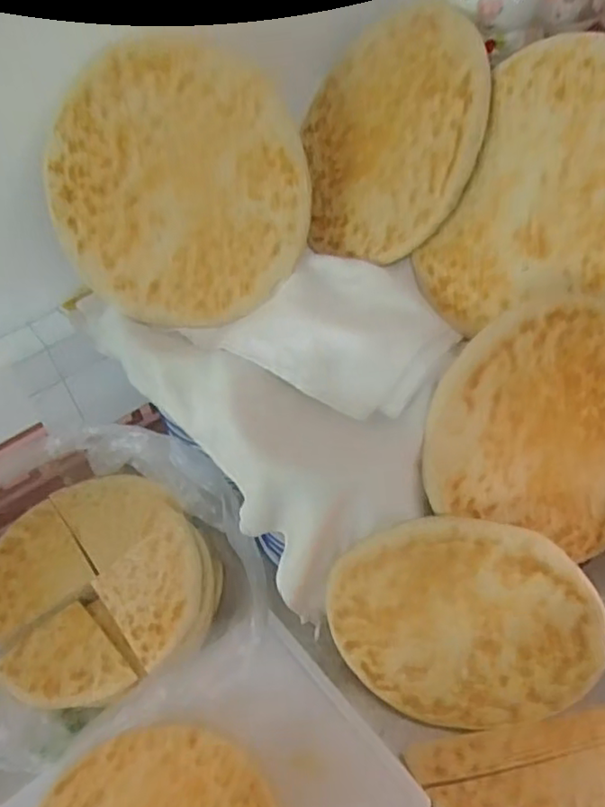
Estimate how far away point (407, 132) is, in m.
0.656
